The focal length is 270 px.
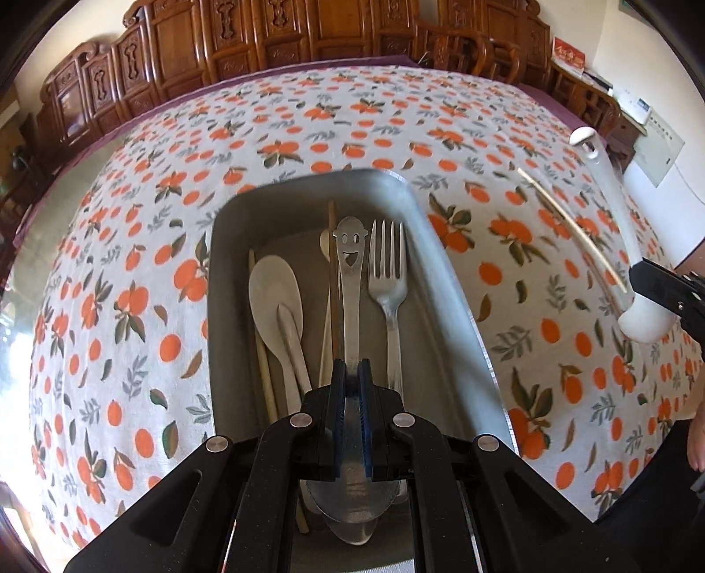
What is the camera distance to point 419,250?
16.4 cm

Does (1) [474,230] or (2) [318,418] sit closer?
(2) [318,418]

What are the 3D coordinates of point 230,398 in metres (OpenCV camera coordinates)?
(-0.058, 0.047, 0.114)

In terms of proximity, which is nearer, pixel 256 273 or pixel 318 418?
pixel 318 418

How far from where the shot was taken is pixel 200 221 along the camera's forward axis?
21.8 cm

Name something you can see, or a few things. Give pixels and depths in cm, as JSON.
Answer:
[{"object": "fork", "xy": [389, 282], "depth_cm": 18.0}, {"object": "pale spoon", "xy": [276, 300], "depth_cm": 16.0}, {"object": "grey metal tray", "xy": [445, 265], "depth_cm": 13.1}, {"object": "smiley-face handle", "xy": [350, 282], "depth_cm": 15.4}]

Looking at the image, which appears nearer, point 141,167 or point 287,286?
point 287,286

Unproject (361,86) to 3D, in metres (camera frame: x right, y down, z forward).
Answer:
(0.016, -0.376, 0.368)

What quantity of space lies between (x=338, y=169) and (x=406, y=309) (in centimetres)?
15.9

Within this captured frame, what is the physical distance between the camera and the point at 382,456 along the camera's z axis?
0.069 metres

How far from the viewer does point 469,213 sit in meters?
0.219

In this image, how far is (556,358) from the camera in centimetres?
15.9

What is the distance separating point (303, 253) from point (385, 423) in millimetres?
144

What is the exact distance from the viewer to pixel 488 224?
214 mm

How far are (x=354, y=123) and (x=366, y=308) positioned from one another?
258mm

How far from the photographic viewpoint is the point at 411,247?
0.179 metres

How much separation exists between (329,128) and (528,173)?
25.6 cm

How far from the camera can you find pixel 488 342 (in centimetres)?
16.6
